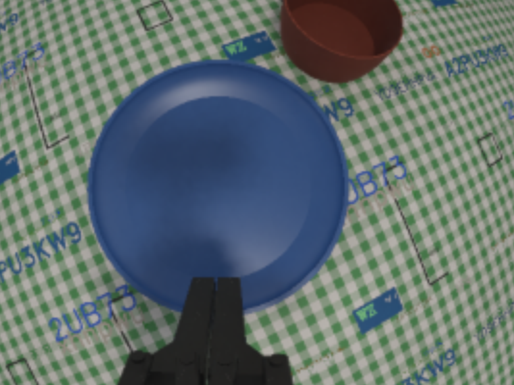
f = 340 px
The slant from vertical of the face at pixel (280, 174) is 90 deg.
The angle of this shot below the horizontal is 80 deg.
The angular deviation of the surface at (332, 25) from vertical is 90 deg.
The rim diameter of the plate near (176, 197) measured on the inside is 17cm.
